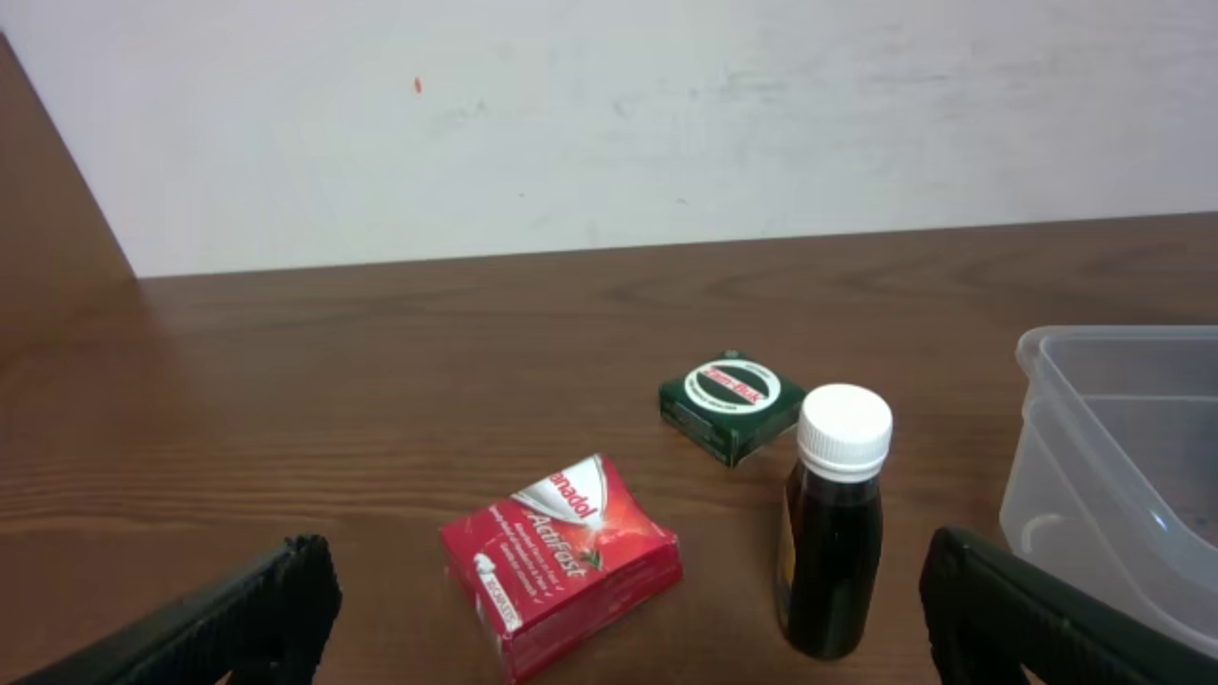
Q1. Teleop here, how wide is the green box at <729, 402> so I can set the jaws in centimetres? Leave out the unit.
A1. 6.4

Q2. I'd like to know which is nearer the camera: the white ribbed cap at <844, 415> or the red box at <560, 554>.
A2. white ribbed cap

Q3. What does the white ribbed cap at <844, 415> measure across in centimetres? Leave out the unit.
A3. 2.9

